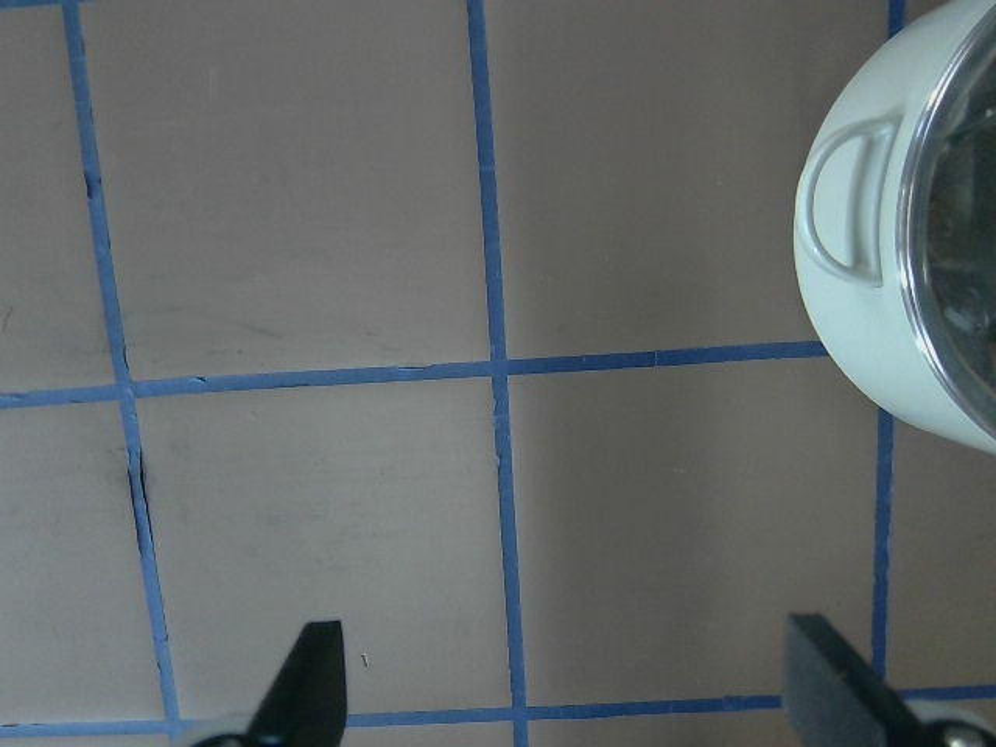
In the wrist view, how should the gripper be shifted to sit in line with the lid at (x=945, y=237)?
Correction is 9.2in right and 4.3in up.
